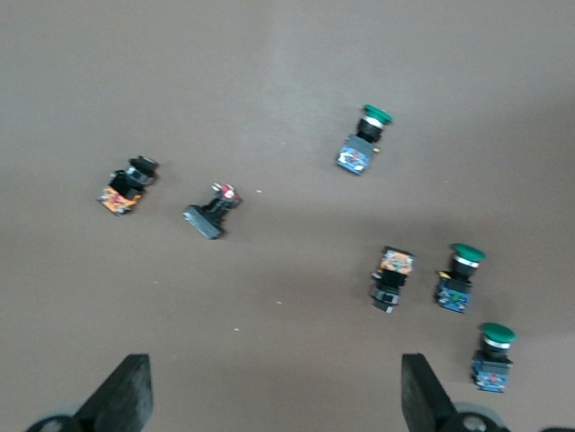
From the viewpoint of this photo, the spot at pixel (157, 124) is 540 mm away.
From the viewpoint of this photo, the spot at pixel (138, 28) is 526 mm away.
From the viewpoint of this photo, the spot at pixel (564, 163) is 502 mm away.
